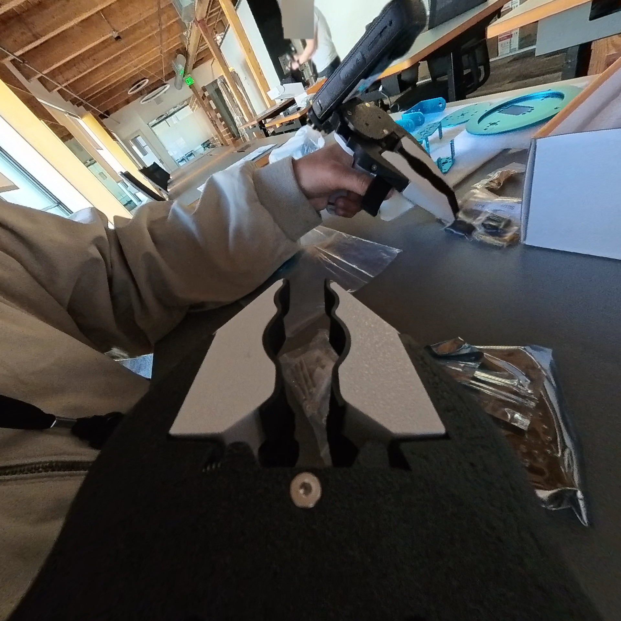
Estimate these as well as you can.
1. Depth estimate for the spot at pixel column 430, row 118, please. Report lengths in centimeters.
54.2
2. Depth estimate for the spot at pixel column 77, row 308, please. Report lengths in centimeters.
31.5
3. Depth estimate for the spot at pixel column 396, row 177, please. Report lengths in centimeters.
25.6
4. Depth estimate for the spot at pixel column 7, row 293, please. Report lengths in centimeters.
25.4
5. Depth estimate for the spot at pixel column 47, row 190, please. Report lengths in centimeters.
371.3
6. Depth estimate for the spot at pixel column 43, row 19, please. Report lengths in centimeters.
370.4
